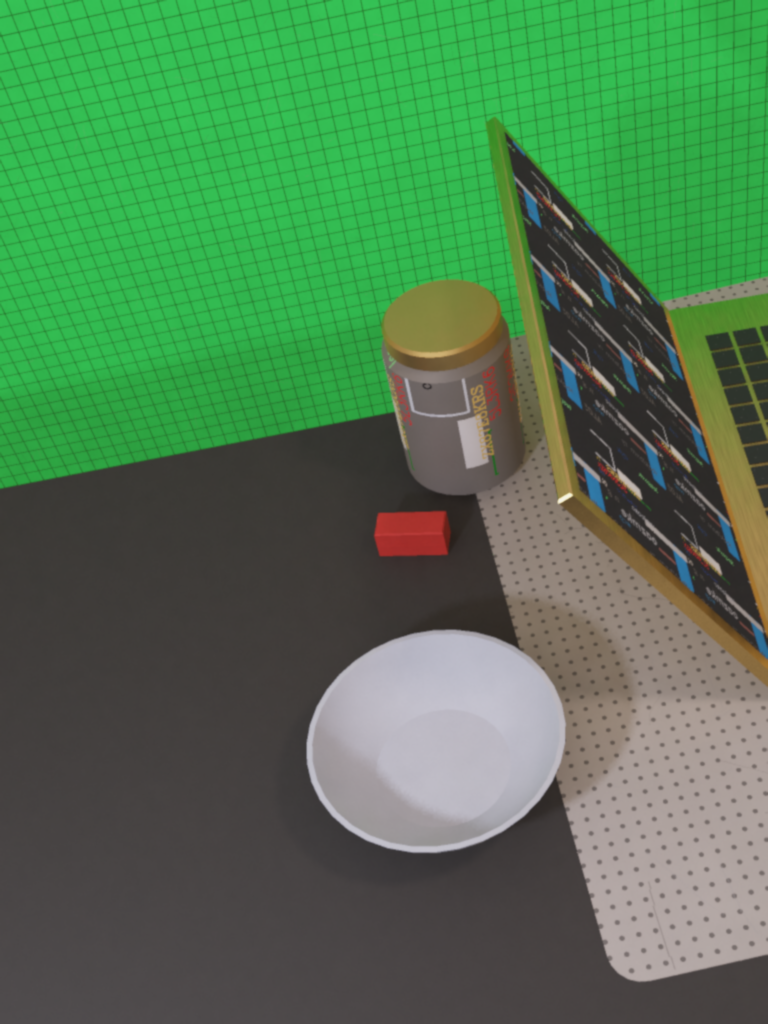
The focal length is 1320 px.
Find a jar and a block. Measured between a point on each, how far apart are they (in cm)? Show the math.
Jar: at (453, 386), depth ≈ 80.3 cm
Block: at (412, 533), depth ≈ 83.7 cm
Gap in the image plane ≈ 9.3 cm
Depth gap = 83.7 - 80.3 = 3.4 cm
Total distance = √(gap in the image plane² + depth gap²) = √(9.3² + 3.4²) = 9.9 cm
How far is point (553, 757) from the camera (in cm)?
69.3
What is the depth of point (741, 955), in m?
0.64
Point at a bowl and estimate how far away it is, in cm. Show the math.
Location: (436, 741)
Edge pixels: (307, 741), (564, 741)
Size in pixels = 564 - 307 = 257 px
Real size ≈ 14.0 cm
Distance = focal length × real size / size in pixels = 1320 × 14.0 / 257 = 71.9 cm
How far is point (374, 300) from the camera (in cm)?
132.3
